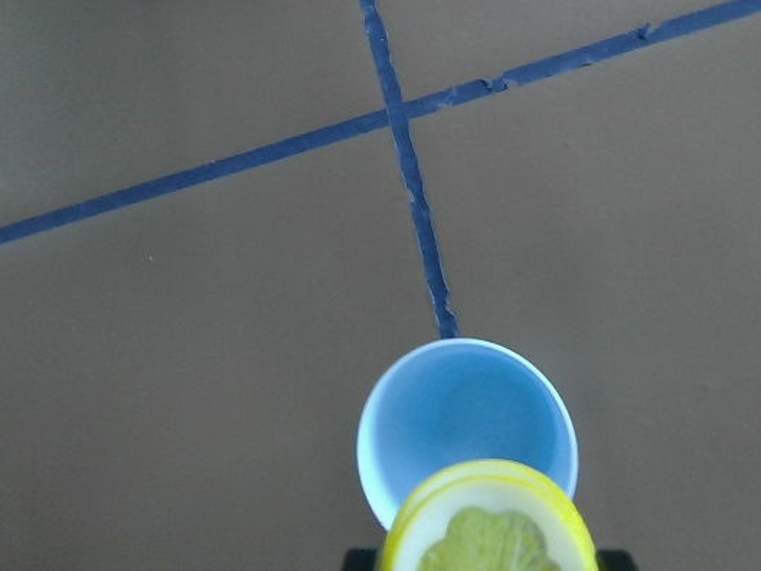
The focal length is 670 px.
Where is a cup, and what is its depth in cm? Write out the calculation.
Location: (460, 401)
Opposite edges: (358, 444), (565, 408)
Size in pixels = √((565 - 358)² + (444 - 408)²) = 210 px
Actual size ≈ 8.7 cm
Distance = focal length × actual size / size in pixels = 670 × 8.7 / 210 = 27.8 cm
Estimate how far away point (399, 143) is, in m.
0.34
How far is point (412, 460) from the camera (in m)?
0.28
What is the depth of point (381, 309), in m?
0.33
